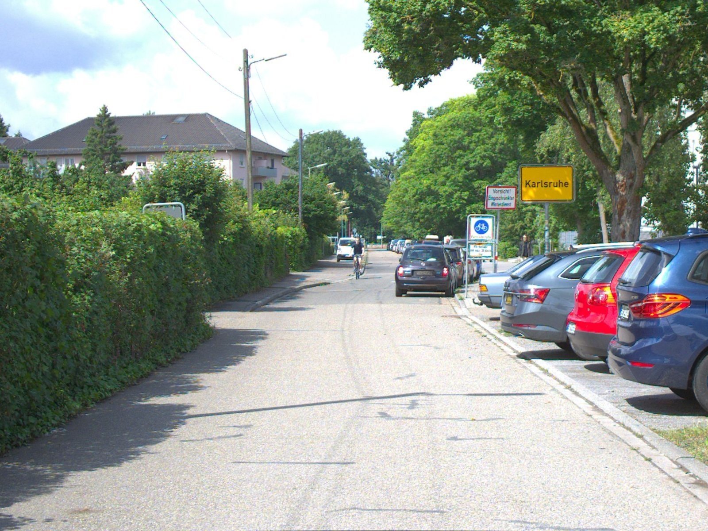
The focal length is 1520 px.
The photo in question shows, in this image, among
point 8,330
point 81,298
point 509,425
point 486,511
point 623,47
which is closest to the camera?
point 486,511

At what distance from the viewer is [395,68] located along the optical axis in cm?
2612

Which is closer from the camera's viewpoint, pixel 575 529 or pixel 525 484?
pixel 575 529

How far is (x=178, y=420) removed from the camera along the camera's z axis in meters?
13.2

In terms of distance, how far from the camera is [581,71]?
22849mm

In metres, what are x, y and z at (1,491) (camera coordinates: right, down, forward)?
(-2.16, 1.37, 9.30)

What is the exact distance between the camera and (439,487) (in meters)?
9.66

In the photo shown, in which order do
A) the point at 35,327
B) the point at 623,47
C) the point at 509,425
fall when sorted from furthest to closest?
the point at 623,47 > the point at 509,425 > the point at 35,327

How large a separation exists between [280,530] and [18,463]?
3.07m

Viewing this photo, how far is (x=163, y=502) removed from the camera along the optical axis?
9.09 m

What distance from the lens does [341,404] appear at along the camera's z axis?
1470cm

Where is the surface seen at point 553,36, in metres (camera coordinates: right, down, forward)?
(3.08, -3.50, 23.37)

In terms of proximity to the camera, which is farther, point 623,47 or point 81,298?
point 623,47

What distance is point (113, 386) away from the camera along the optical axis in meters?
14.9

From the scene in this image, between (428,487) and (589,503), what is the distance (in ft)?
3.66

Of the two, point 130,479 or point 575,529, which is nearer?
point 575,529

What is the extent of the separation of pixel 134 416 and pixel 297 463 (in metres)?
3.19

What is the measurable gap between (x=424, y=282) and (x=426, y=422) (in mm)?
30640

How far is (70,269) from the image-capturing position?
12.8 metres

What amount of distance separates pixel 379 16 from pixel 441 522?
19.1m

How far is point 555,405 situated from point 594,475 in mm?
4632

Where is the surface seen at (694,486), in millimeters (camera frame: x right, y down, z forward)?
(2175, 1402, 9647)

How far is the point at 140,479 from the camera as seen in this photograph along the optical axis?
32.1 feet
